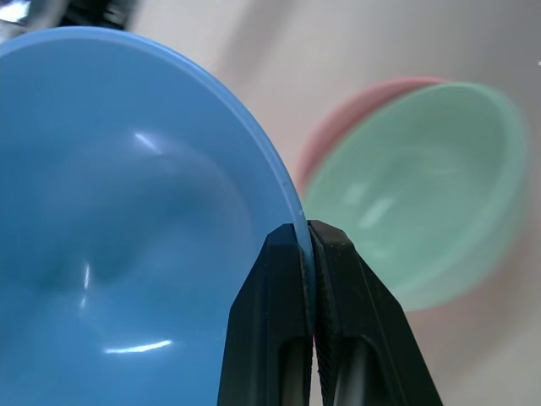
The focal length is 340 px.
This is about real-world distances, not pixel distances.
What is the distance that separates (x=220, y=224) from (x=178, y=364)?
0.057 meters

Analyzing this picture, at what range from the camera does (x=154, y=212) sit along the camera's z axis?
131 millimetres

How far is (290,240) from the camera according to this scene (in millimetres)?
77

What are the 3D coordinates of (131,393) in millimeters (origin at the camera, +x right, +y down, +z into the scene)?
(-54, 74, 129)

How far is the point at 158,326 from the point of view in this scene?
134 mm

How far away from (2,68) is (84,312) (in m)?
0.097

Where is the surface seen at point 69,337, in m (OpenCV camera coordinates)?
(-0.085, 0.056, 0.139)

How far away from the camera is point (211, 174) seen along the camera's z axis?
0.122 m

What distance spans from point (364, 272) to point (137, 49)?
77mm

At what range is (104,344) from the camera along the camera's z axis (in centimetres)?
13.8

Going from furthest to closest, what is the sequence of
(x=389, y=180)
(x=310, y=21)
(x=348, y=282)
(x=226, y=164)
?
1. (x=310, y=21)
2. (x=389, y=180)
3. (x=226, y=164)
4. (x=348, y=282)

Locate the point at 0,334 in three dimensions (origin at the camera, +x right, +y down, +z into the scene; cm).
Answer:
(-10.9, 5.3, 13.2)

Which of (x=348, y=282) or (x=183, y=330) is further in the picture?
(x=183, y=330)

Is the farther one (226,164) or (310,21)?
(310,21)

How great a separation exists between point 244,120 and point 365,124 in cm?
20.0

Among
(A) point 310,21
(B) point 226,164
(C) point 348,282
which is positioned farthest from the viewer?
(A) point 310,21

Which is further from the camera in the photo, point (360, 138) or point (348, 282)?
point (360, 138)

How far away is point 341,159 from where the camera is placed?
0.263 meters

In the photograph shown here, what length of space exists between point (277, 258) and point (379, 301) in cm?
2.2

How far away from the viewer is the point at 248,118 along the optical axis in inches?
3.09

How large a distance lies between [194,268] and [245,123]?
0.072 metres

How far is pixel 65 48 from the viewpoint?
9.2 centimetres

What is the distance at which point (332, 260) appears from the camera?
71 mm
